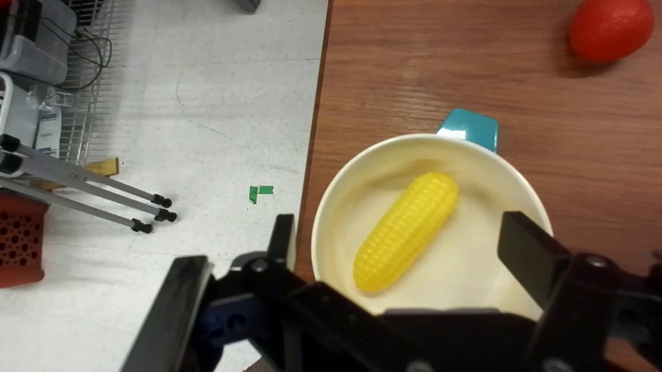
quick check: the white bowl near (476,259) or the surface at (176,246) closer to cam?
The white bowl near (476,259).
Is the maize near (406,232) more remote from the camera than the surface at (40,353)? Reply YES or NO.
NO.
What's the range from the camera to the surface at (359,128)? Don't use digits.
Two hundred eighty-five millimetres.
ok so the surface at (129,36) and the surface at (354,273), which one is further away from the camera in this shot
The surface at (129,36).
